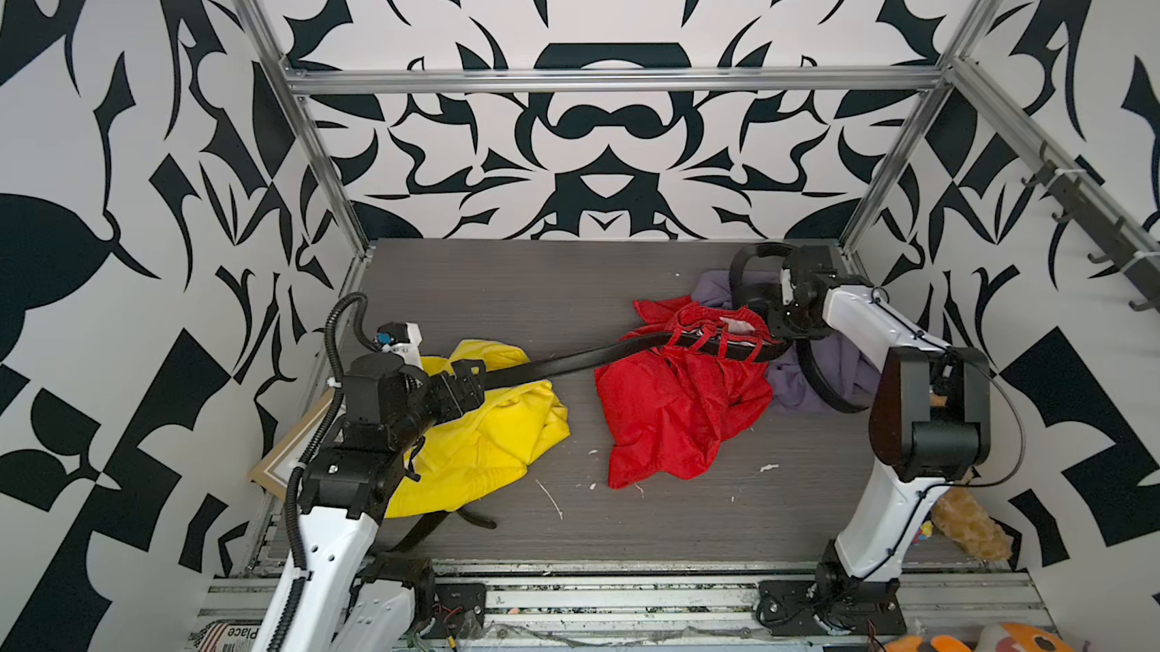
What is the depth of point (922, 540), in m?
0.803
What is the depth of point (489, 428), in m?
0.833
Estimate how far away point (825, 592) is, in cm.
67.9
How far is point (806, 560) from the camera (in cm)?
80.1
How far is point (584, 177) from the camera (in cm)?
112.3
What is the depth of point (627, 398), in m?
0.854
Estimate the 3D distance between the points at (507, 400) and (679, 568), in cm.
38.0
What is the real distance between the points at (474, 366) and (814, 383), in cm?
62.7
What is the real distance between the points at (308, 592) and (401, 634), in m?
0.234
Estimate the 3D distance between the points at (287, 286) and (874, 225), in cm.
125.9
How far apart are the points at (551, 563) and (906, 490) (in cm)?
51.8
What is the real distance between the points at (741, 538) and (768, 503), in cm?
7.7
